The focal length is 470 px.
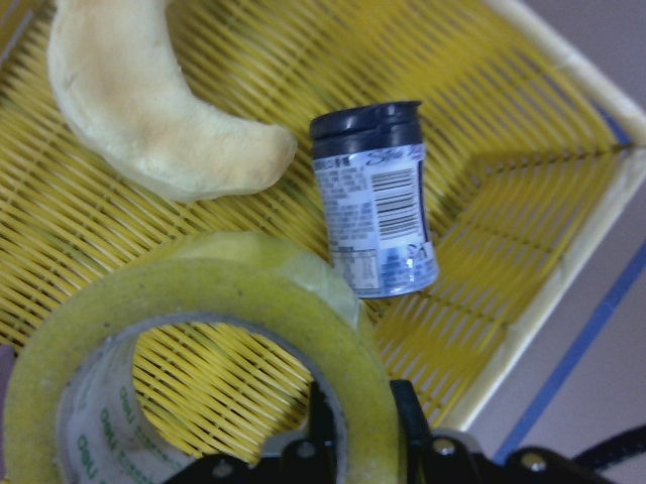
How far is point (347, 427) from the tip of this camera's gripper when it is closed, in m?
0.03

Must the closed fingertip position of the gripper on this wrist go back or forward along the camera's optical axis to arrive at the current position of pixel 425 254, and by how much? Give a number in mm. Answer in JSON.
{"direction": "forward", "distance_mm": 39}

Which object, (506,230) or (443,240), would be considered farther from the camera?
(443,240)

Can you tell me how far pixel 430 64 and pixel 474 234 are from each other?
83mm

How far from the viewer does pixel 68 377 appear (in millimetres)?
127

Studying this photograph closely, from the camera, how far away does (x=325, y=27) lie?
22.0 centimetres

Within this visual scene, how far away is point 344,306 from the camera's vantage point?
0.14 m

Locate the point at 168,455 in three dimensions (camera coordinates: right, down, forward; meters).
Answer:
(-0.061, 0.083, 0.182)

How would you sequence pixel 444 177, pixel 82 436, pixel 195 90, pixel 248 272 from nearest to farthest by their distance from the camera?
pixel 248 272 → pixel 82 436 → pixel 195 90 → pixel 444 177

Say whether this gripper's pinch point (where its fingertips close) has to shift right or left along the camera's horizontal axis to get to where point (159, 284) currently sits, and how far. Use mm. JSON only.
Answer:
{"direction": "left", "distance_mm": 54}

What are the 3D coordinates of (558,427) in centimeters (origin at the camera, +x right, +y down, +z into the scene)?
(13.6, 10.8, 27.2)

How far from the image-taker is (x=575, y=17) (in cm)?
24.0

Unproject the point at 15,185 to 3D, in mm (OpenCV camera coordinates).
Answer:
(-144, -27, 218)

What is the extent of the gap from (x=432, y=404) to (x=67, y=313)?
14.8 centimetres

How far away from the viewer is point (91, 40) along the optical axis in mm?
176

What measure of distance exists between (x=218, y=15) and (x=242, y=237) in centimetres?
12.5

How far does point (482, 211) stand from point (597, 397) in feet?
0.45

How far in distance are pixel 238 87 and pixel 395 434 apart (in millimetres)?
165

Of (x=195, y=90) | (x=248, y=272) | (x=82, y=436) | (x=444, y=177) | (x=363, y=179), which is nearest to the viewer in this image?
(x=248, y=272)

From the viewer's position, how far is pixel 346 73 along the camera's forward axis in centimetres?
22.6

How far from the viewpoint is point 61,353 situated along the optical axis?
0.12 m

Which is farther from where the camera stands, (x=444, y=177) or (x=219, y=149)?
(x=444, y=177)

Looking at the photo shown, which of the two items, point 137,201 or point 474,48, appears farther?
point 137,201

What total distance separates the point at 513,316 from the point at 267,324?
117mm

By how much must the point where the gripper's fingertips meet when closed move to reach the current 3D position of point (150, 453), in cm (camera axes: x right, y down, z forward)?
(-7.7, 2.2, 1.6)

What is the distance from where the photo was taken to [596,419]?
0.897ft

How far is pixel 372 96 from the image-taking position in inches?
9.03
